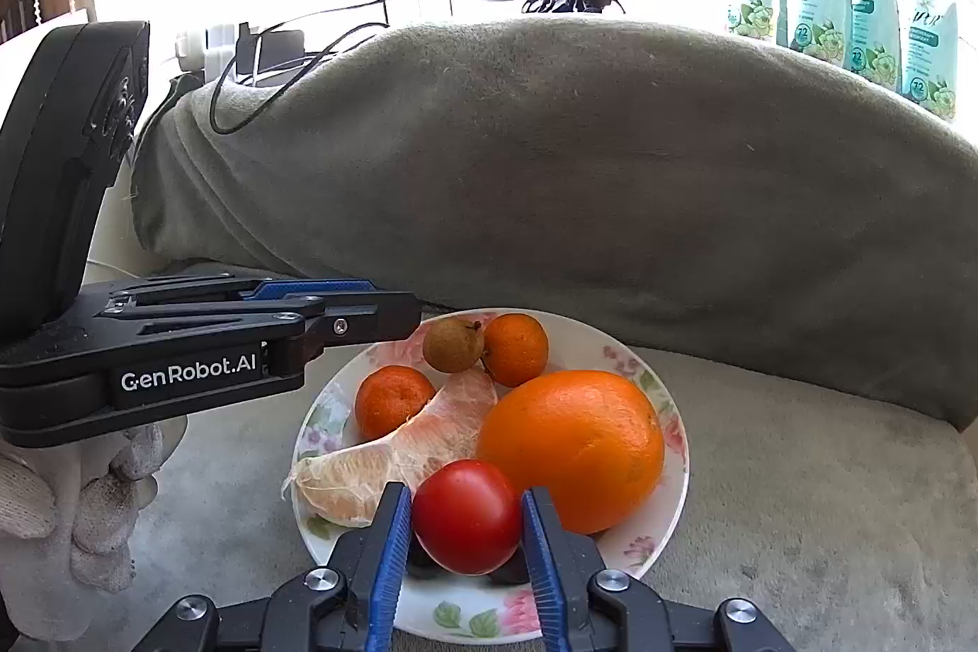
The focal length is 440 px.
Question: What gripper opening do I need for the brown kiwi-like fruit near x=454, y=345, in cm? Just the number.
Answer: 3.1

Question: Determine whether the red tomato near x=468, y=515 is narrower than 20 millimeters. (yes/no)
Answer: no

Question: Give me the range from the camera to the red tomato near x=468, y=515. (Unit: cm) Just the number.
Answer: 11.2

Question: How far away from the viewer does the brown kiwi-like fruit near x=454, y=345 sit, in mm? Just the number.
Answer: 212

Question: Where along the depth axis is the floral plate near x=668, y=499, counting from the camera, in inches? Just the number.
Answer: 6.1

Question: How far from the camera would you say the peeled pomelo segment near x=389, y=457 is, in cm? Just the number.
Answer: 17.4

